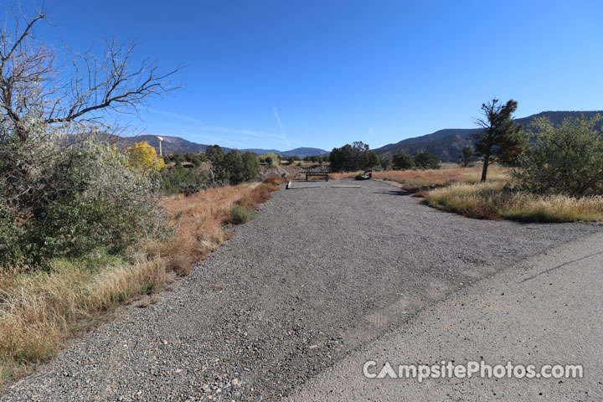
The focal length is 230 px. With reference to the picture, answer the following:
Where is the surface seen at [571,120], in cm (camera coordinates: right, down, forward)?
(1170, -350, 988)

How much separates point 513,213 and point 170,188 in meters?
19.1

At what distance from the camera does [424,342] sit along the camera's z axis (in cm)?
246

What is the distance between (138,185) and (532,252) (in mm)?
8652

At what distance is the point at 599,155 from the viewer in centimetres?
862

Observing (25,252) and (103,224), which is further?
(103,224)

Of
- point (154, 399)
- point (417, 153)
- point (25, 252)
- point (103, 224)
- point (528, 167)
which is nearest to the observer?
point (154, 399)

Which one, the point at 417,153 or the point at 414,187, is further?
the point at 417,153

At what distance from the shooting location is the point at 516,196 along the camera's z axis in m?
8.90

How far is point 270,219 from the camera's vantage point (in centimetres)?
857

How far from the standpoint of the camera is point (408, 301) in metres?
3.28

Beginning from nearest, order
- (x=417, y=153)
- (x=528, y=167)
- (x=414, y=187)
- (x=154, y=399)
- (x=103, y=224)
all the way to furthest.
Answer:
(x=154, y=399)
(x=103, y=224)
(x=528, y=167)
(x=414, y=187)
(x=417, y=153)

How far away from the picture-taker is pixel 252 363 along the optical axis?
229 centimetres

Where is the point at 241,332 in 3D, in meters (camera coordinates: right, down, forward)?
(-0.72, 1.59, 2.75)

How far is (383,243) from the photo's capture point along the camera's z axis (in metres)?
5.82

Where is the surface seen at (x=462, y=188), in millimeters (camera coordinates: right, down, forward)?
(8761, -705, 12383)

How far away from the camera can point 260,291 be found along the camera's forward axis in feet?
12.2

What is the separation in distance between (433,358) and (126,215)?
5698 mm

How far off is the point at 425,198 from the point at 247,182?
704 inches

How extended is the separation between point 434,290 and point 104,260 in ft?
18.5

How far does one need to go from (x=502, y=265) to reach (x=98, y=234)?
7599mm

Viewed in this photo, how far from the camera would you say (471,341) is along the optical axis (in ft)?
7.97

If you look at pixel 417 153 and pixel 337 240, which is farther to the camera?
pixel 417 153
